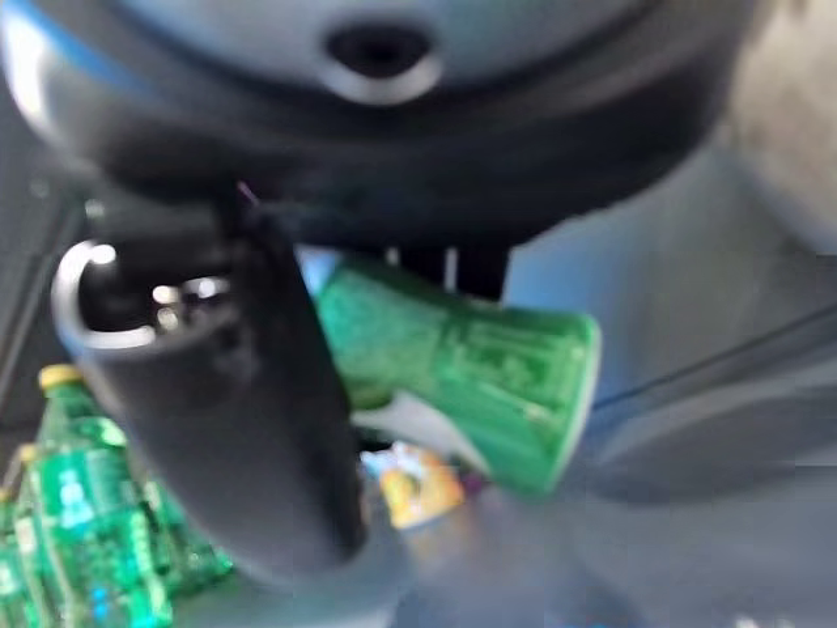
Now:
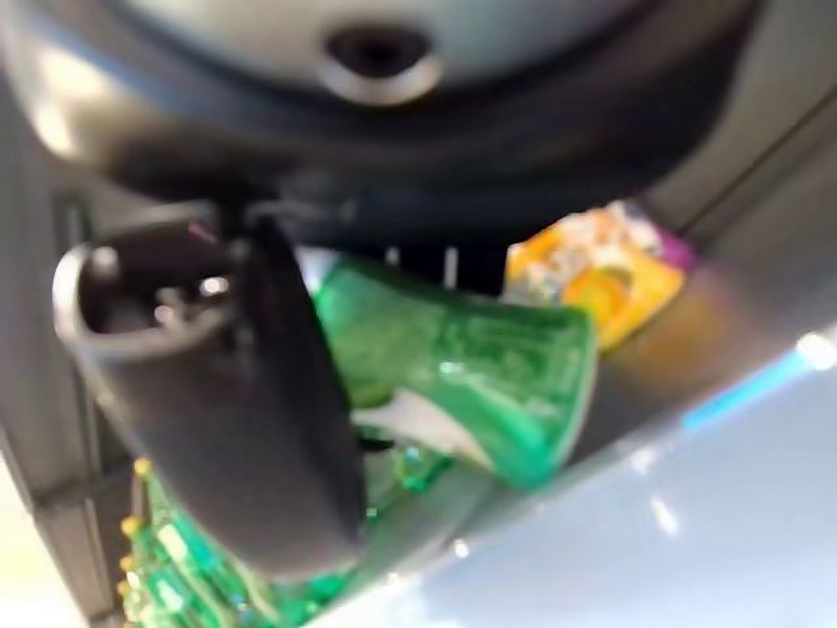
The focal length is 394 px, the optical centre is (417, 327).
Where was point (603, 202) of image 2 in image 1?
on the gripper
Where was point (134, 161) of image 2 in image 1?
on the gripper
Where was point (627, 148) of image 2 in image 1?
on the gripper
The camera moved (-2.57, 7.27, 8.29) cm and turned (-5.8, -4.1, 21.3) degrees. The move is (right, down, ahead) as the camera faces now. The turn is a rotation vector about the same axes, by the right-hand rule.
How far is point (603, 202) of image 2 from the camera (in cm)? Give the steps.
Same point in image 1: it moves with the camera, so can't triangulate
Depth ≈ 6.0 cm
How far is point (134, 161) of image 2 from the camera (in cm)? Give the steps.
Same point in image 1: it moves with the camera, so can't triangulate
Depth ≈ 4.9 cm
